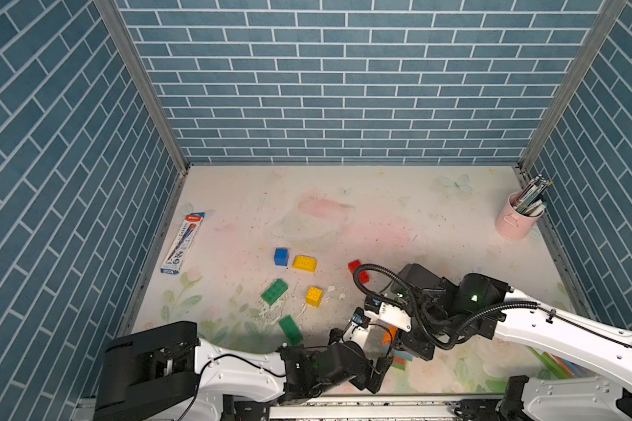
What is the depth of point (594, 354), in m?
0.44
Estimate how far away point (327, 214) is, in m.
1.11
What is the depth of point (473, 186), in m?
1.19
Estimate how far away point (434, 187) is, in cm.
118.6
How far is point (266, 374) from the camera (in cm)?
55.1
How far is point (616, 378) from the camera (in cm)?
44.5
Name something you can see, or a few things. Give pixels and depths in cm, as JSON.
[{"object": "pens in cup", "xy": [530, 202], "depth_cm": 98.7}, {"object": "green long lego", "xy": [274, 292], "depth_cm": 92.8}]
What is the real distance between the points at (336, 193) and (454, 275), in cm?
43.0
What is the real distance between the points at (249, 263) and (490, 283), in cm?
66.6
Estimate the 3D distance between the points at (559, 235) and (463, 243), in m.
0.32
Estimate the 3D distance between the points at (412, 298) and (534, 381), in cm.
29.6
